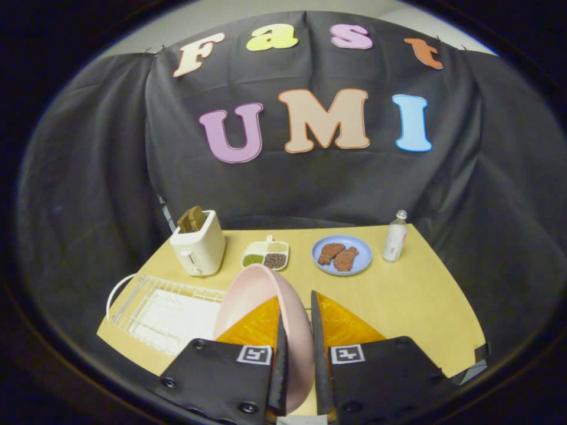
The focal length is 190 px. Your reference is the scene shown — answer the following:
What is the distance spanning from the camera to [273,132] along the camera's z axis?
720mm

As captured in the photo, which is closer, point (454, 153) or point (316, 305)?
point (316, 305)

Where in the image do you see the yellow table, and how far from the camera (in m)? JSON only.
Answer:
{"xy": [411, 301], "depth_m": 0.371}

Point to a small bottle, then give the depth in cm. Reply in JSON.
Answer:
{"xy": [396, 236], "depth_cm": 47.9}

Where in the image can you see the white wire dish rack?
[163,310]

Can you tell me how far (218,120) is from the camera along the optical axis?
0.719 meters

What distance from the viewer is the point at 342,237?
2.124 feet

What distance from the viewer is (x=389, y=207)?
75.2 cm

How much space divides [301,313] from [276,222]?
823mm

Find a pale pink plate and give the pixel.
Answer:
(257, 295)

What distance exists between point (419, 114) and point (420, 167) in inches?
10.44

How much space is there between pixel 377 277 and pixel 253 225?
654mm

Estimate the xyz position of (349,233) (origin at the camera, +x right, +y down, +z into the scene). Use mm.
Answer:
(249, 91, 699)

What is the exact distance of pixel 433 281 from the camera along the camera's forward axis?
40.4cm

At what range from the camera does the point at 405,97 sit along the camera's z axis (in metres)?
0.523

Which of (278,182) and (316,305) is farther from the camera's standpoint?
(278,182)

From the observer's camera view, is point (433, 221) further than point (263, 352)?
Yes

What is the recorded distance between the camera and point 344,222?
0.844 meters

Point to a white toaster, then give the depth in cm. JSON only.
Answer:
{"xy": [198, 245], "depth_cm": 51.5}

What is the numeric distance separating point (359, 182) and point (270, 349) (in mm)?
790

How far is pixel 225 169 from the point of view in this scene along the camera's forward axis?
829 mm

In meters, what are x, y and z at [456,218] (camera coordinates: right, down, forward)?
(0.881, 0.025, 0.699)
